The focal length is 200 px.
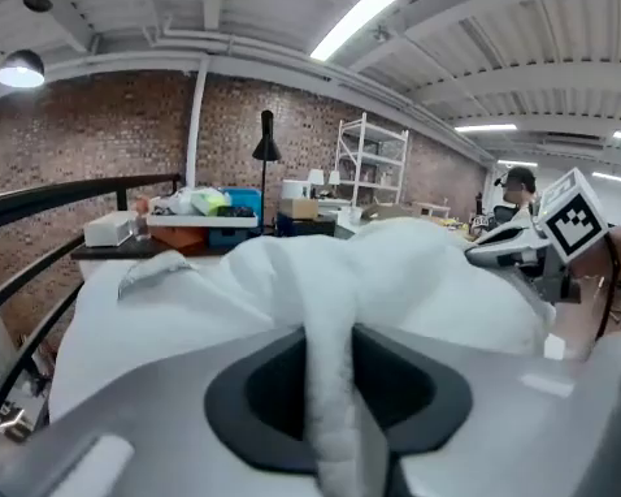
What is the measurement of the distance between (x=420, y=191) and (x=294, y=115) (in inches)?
127.84

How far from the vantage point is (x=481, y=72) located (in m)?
1.543

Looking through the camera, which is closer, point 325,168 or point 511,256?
point 511,256

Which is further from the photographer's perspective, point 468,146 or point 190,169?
point 468,146

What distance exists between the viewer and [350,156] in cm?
289.4

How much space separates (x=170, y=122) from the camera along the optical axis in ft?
6.544

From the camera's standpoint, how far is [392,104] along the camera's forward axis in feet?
9.389

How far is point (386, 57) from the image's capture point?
1.939 m

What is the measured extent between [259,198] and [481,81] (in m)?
3.517

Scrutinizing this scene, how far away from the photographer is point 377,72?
235.9 cm

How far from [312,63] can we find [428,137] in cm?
314.6

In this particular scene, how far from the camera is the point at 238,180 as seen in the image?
259.6 centimetres

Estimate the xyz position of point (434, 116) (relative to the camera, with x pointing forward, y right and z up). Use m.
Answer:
(2.837, 2.358, 2.515)

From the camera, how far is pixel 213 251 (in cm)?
65.9

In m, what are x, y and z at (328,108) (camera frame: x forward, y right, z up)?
(2.661, 0.245, 2.216)

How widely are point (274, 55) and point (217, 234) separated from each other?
257.2 centimetres

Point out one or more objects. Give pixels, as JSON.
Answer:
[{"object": "white pillowcase", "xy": [337, 289]}]

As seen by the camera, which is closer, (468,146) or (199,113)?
(199,113)
